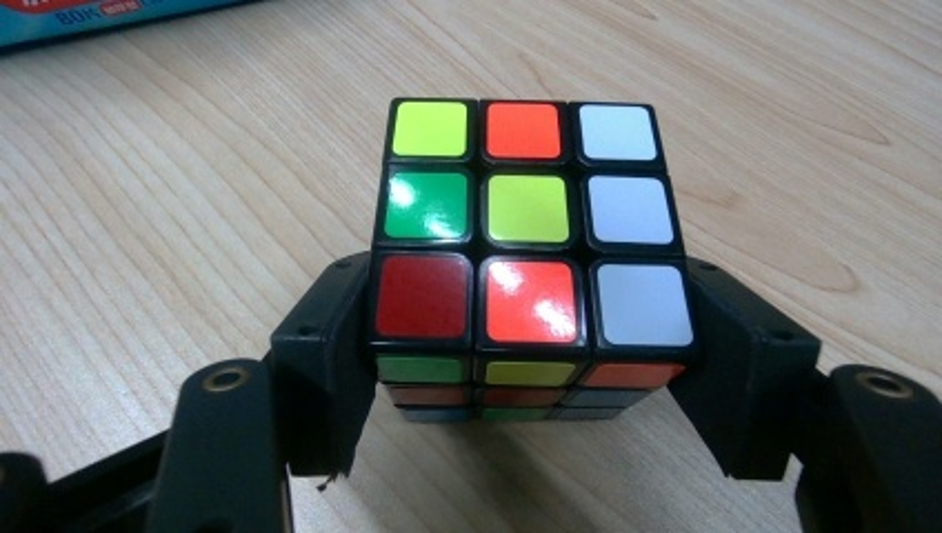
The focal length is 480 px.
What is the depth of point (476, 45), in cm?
19.2
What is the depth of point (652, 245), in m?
0.075
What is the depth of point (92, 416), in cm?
12.5
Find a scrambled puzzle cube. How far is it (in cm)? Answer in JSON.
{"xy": [532, 325], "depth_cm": 6.9}
